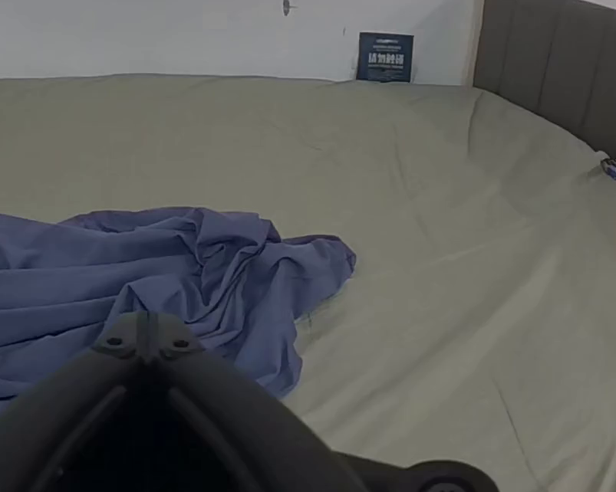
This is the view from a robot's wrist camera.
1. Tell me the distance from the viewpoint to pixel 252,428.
approximately 7.3 cm
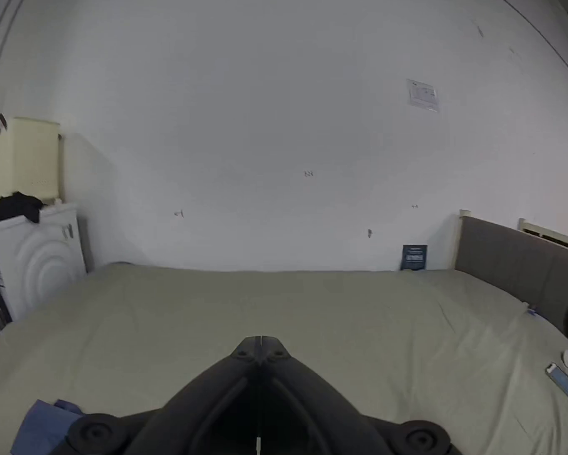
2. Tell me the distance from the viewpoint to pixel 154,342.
approximately 51.4 cm
